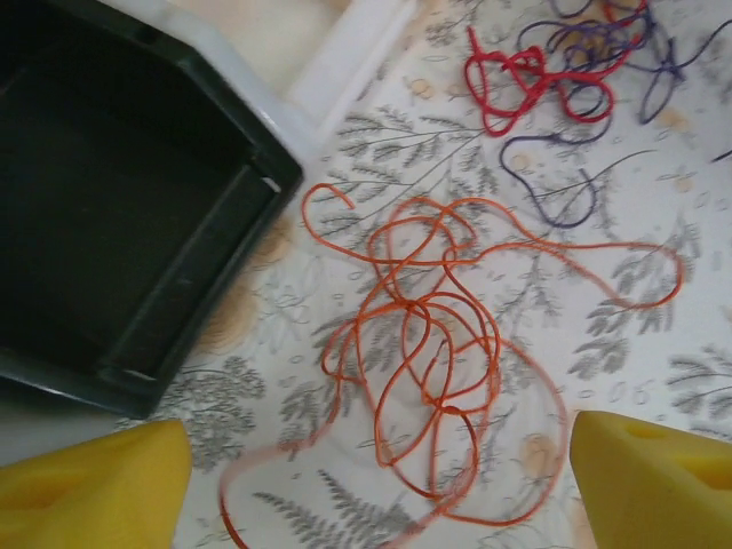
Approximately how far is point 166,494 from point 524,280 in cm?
18.0

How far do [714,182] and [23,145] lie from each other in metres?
0.360

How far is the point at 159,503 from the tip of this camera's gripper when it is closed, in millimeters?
44

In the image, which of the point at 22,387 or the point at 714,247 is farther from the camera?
the point at 714,247

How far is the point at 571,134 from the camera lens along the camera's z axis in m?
0.243

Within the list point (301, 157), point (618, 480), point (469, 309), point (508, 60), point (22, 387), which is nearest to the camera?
point (618, 480)

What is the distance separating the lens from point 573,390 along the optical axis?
0.204 metres

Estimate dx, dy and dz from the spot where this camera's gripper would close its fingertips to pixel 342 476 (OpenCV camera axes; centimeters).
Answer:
(-1.3, 5.1, 9.5)

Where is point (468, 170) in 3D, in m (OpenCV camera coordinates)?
(0.052, -0.055, 0.233)

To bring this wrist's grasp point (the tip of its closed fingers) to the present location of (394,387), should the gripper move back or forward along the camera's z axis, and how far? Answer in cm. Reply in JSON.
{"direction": "forward", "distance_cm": 10.7}

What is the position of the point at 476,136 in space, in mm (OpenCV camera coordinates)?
(57, -75, 239)

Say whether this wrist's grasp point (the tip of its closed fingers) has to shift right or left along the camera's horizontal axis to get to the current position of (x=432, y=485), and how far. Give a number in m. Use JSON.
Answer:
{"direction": "right", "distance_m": 0.025}

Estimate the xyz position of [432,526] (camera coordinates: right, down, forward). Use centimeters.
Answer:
(2.6, 10.5, 18.5)

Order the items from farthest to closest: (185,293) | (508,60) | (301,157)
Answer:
(508,60)
(301,157)
(185,293)

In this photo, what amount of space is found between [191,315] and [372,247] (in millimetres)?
89

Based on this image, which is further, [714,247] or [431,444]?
[714,247]

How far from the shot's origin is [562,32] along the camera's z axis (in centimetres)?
26.2

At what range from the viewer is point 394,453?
0.193 meters

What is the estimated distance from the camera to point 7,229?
0.682ft

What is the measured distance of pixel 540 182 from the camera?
0.233 meters

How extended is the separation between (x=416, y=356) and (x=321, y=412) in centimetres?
4.9

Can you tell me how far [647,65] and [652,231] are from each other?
0.106 meters

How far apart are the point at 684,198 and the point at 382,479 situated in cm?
21.2

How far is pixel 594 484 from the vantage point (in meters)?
0.085

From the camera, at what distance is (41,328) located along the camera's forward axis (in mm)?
188

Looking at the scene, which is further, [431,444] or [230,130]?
[431,444]

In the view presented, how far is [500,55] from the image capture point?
0.251 metres
